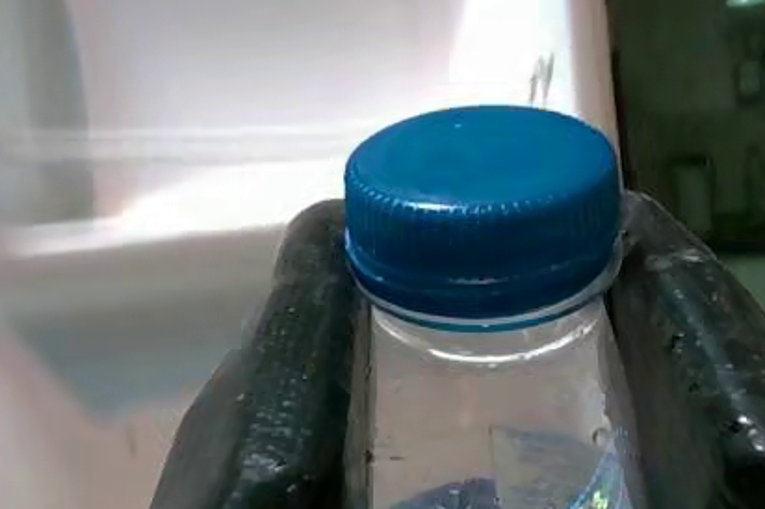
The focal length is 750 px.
the depth at the blue cap near (483, 210), in cm? -> about 6.8 cm
From this photo, how wide is the blue cap near (483, 210), in cm? -> about 2.7 cm
